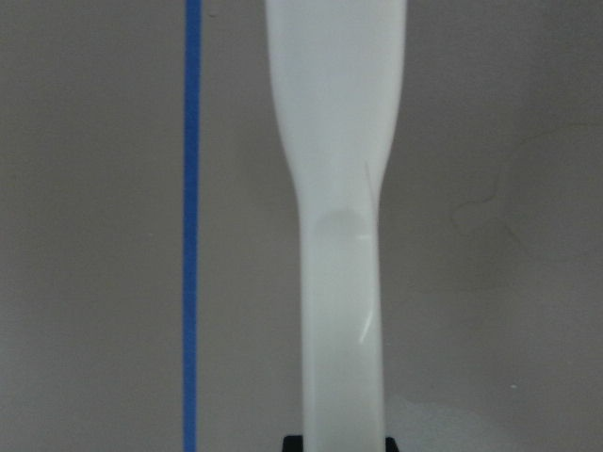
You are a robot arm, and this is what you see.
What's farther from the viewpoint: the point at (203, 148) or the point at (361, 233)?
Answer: The point at (203, 148)
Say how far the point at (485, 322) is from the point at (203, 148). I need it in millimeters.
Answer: Roughly 190 mm
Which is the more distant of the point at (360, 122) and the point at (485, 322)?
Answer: The point at (485, 322)
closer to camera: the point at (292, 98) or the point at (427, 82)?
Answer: The point at (292, 98)
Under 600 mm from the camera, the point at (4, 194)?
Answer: Yes
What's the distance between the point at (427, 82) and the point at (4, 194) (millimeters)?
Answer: Roughly 289 mm
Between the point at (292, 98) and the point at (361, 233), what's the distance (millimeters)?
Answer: Roughly 48 mm
